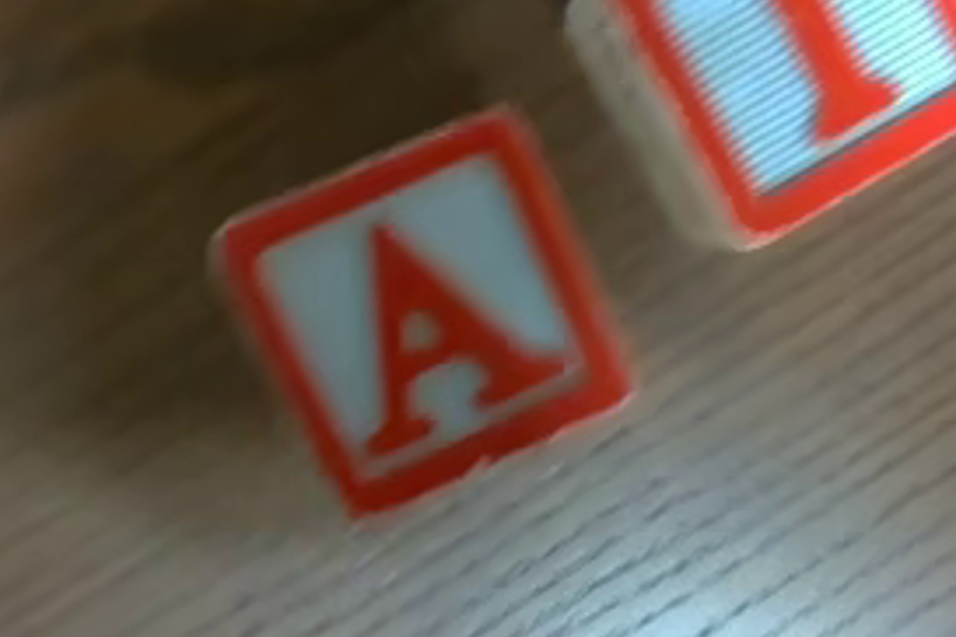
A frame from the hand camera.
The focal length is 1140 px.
Which way should a virtual pan shift the view, left or right, so that the cube at pixel x=772, y=26 drifts toward the edge?
=> left
In image coordinates where x increases rightward, what sign, negative or positive, does the horizontal displacement from the block at pixel x=404, y=274 to the cube at pixel x=772, y=26 have?
=> positive
